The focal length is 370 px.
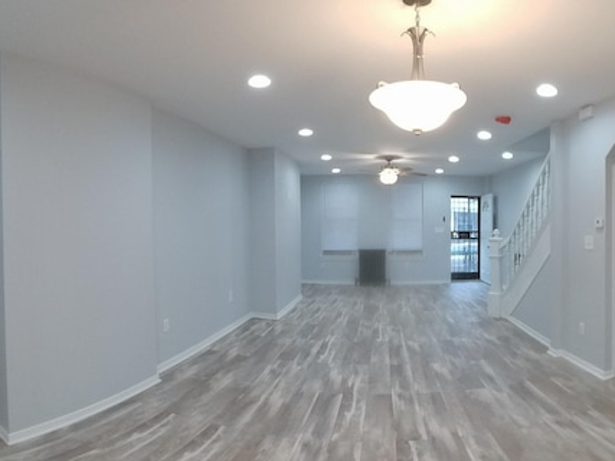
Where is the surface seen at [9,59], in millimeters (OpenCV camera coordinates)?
(-2029, -1189, 2925)

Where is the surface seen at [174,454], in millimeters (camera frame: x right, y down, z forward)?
(-845, 1479, 2601)

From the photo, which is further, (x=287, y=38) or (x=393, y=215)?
(x=393, y=215)

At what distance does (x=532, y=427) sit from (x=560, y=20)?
275 centimetres

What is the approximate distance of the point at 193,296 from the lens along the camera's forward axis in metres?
4.64

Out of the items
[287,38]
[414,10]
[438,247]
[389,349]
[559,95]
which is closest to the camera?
[414,10]

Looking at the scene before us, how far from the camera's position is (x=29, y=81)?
3.01 meters

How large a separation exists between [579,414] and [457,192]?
7.05 meters

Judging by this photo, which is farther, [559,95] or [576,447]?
[559,95]

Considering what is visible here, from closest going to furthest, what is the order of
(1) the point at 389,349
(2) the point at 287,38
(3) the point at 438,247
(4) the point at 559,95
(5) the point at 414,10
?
(5) the point at 414,10
(2) the point at 287,38
(4) the point at 559,95
(1) the point at 389,349
(3) the point at 438,247

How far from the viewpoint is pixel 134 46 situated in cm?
268

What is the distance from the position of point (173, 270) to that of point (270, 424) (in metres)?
2.11

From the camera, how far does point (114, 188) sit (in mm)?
3469

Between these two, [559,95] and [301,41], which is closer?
[301,41]

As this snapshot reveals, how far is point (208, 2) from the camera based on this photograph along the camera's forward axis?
207cm

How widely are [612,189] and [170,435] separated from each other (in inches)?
173

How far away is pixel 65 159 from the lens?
3.17 meters

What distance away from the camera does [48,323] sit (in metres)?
3.07

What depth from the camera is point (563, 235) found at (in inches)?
150

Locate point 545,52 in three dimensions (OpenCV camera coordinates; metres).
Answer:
(1.64, -1.23, 2.30)

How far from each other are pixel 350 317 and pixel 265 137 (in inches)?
122

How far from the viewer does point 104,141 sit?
3.41 m

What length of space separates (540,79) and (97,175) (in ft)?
12.2
